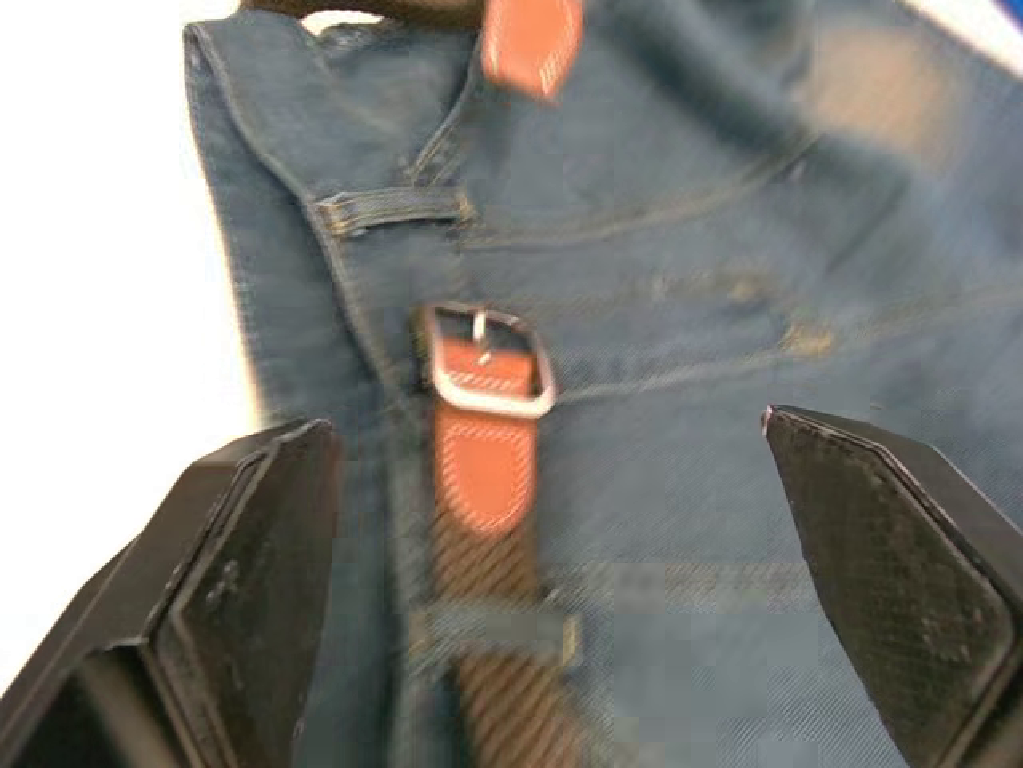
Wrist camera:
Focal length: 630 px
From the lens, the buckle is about 18 centimetres away.
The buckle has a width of 4 centimetres.
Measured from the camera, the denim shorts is 27 centimetres away.
